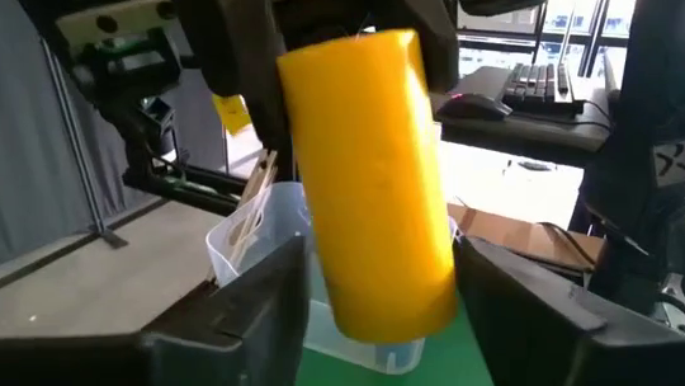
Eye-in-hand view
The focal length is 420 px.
1. More than 4 cm wide: is that true of the yellow cylinder?
No
2. What is the longest measurement of the yellow cylinder, in centimeters?
Roughly 6.4 cm.
3. Camera-to-yellow cylinder range, in centimeters?
Approximately 7.5 cm.
